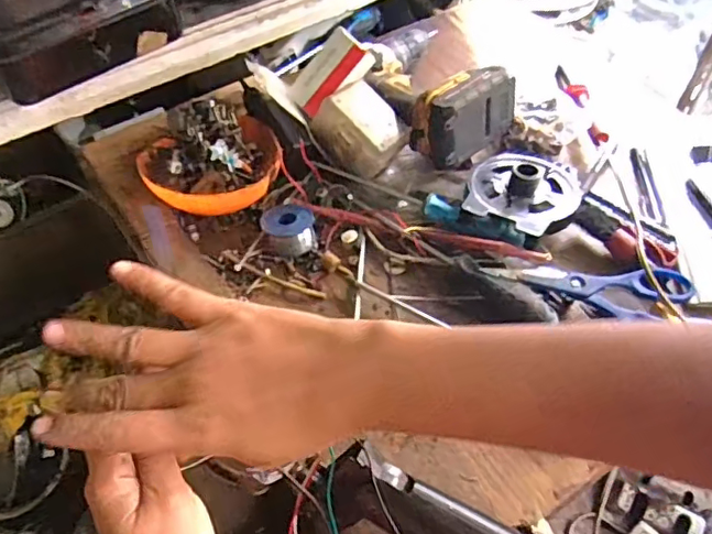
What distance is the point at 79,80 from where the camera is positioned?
66.6 cm

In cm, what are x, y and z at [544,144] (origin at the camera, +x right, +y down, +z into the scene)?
(21.5, -13.9, 70.9)

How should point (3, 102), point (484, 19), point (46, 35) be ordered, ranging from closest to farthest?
point (46, 35)
point (3, 102)
point (484, 19)

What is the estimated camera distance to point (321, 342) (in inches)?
11.77

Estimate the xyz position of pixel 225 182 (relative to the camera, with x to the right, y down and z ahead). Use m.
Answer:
(-0.135, -0.087, 0.646)

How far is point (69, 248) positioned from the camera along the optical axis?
830 millimetres

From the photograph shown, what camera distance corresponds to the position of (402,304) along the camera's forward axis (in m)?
0.599

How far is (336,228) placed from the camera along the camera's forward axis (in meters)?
0.662

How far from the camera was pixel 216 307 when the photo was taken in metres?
0.319

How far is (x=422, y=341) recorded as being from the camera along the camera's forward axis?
285 mm

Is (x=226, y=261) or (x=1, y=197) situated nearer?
(x=226, y=261)

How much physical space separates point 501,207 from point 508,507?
288 mm

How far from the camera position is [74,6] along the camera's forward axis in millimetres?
624

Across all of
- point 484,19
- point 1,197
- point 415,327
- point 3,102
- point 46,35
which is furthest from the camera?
point 484,19

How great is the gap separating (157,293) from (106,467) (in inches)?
3.85

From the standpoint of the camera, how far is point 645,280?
59.3cm

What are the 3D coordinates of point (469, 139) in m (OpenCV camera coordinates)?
(0.121, -0.135, 0.664)

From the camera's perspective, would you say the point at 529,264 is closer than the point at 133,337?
No

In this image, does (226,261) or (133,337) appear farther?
(226,261)

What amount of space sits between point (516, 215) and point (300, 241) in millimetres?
222

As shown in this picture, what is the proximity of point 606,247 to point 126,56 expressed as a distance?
550mm

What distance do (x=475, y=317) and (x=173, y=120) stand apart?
0.365 meters

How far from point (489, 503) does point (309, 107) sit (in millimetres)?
448
